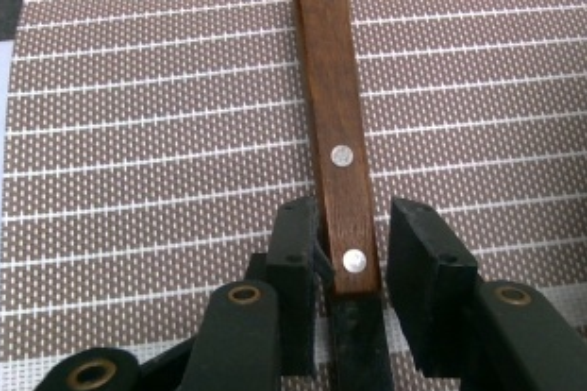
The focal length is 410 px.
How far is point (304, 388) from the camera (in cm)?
10.4
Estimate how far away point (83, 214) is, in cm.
11.3
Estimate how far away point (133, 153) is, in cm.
11.8
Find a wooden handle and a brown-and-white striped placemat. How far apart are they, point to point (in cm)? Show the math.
Wooden handle: pixel (342, 233), depth ~ 9.4 cm
Brown-and-white striped placemat: pixel (157, 142), depth ~ 11.9 cm
Difference across the image ~ 5.8 cm
Depth difference = 11.9 - 9.4 = 2.5 cm
Straight-line distance = sqrt(difference across the image**2 + depth difference**2) = sqrt(5.8**2 + 2.5**2) = 6.3 cm
